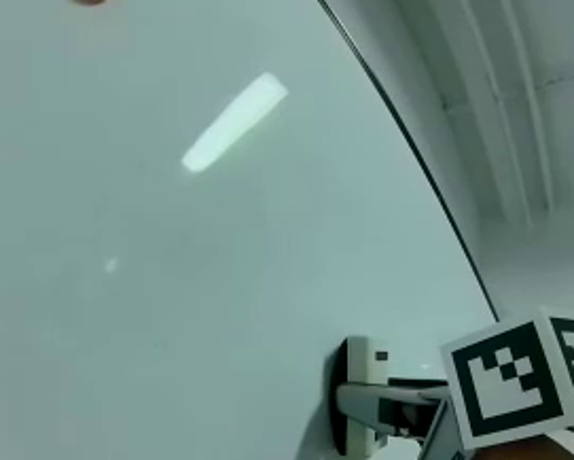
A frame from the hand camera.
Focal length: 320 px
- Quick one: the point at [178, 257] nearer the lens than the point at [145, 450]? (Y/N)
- N
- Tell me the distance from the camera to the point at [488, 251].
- ~231.7 cm
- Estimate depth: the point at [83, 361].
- ~15.3 cm
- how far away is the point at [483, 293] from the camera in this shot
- ~67.6 cm
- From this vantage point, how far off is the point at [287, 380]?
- ~23.4 cm
